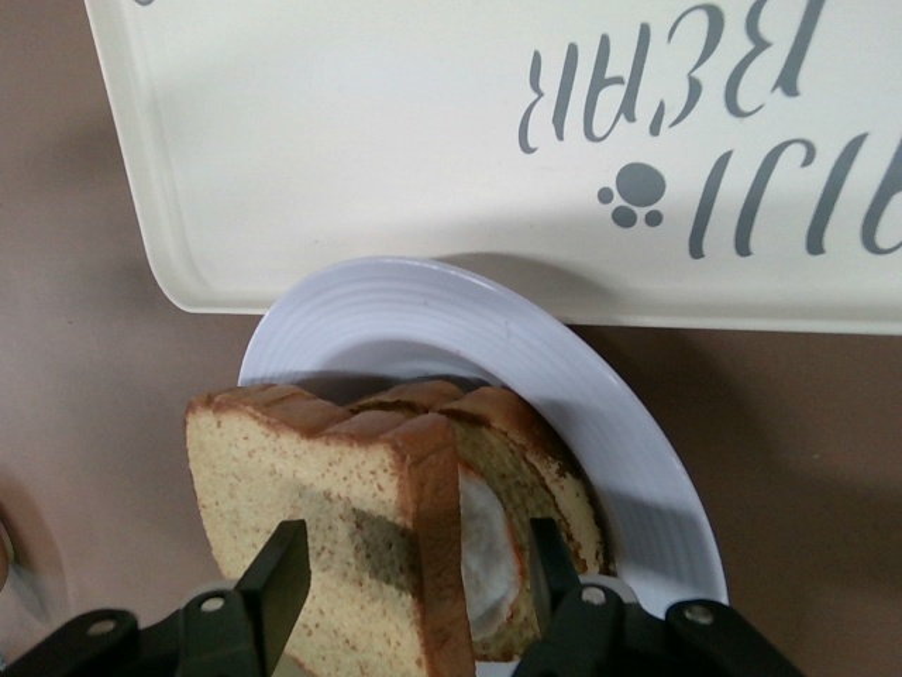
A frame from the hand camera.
the plate at (364, 325) fingertip range = 7.5cm
the bread at (276, 454) fingertip range = 4.9cm
